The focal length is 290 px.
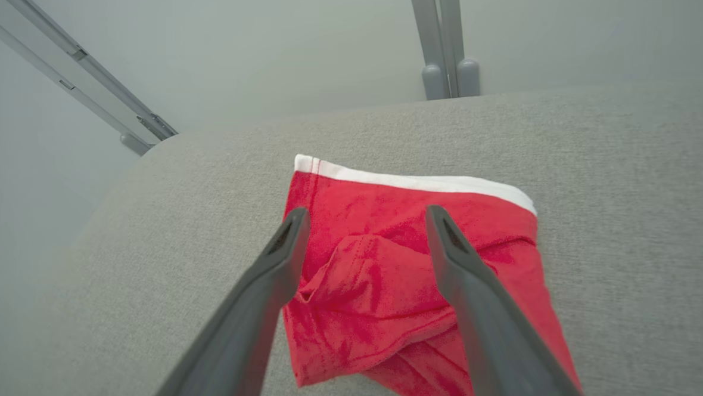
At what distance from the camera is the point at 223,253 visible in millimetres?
298

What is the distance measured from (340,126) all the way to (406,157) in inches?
4.49

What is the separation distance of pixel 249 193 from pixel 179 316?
13.9cm

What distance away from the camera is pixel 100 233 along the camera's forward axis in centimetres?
43.3

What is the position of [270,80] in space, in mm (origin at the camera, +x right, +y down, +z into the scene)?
(-207, -302, 752)

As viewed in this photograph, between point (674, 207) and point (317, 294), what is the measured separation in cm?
23.2

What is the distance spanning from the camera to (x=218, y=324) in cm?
6.4

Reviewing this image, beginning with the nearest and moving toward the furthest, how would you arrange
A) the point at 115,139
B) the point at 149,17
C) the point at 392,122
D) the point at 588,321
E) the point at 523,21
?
1. the point at 588,321
2. the point at 392,122
3. the point at 523,21
4. the point at 149,17
5. the point at 115,139

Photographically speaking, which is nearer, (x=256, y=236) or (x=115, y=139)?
(x=256, y=236)

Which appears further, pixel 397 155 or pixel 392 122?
pixel 392 122

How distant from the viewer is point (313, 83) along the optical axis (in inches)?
28.11

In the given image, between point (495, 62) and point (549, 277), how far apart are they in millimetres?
485

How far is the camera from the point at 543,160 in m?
0.23

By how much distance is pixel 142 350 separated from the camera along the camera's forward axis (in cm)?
27.3

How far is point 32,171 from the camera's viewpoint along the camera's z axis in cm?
79.1

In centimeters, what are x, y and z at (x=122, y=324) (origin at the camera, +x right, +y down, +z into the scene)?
(-23.6, 13.0, 30.1)

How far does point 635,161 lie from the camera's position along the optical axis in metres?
0.20

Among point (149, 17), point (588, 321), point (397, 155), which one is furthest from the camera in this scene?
point (149, 17)

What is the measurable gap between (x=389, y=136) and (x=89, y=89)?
1111mm

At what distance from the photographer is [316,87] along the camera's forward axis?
0.72 m

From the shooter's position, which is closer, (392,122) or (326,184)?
(326,184)

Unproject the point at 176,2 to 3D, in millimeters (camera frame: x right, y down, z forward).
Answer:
(-388, -433, 631)

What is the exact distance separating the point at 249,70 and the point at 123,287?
1.936ft
